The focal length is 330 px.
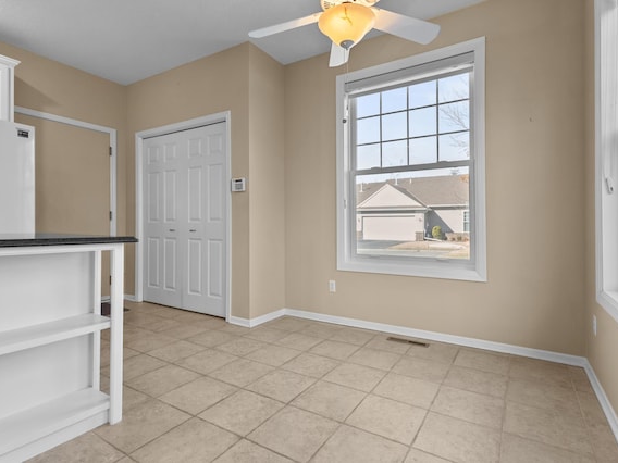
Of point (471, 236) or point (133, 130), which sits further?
point (133, 130)

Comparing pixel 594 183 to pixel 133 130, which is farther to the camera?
pixel 133 130

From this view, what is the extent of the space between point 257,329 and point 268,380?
1.09 metres

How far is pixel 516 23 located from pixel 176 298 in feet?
14.1

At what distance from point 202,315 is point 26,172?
2.10 metres

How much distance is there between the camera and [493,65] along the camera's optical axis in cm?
261

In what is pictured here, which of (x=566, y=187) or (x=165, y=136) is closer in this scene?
(x=566, y=187)

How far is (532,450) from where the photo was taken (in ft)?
4.84

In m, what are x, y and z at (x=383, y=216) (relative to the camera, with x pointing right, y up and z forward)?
(0.73, 0.14, 3.24)

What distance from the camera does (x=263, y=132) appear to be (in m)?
3.52

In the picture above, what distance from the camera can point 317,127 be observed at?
11.6 feet

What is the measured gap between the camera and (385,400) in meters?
1.93

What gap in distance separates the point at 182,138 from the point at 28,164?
146 cm

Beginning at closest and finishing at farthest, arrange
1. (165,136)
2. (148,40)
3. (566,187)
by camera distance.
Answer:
(566,187) < (148,40) < (165,136)

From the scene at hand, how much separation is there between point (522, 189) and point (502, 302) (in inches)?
35.4

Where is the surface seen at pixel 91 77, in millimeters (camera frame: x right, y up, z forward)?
(-2657, 1887, 4156)

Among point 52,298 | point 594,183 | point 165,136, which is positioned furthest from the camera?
point 165,136

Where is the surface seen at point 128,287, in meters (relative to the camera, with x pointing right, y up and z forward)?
(-2.37, -0.74, 4.46)

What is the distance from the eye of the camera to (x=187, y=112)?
3.85 meters

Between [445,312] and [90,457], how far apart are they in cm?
254

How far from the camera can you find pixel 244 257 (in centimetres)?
339

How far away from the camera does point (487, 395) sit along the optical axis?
1959 mm

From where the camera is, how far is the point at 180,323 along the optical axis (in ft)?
11.4
